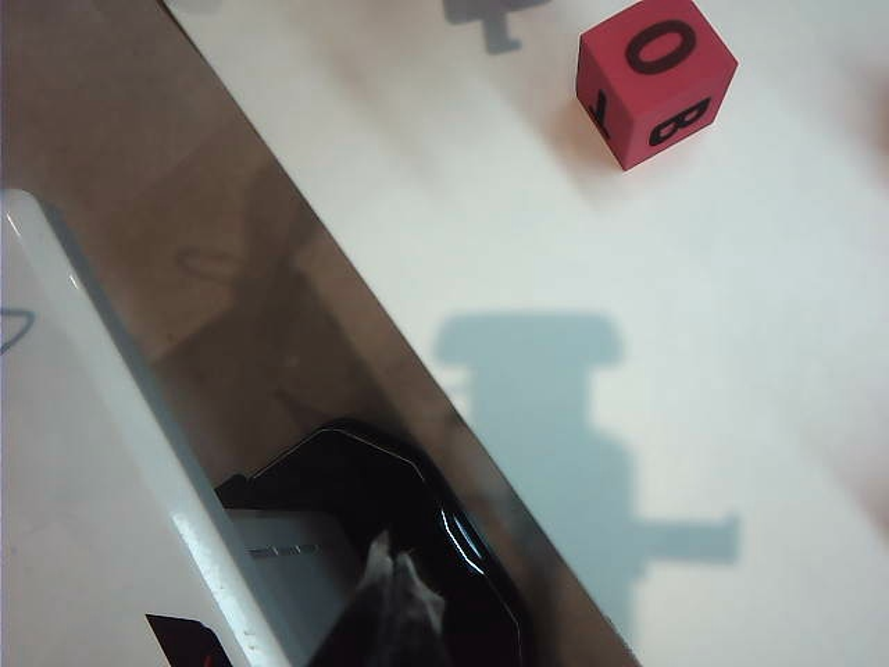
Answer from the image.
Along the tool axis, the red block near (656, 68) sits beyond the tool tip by 23.8 cm.
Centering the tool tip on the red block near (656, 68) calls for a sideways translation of 9.3 cm right.
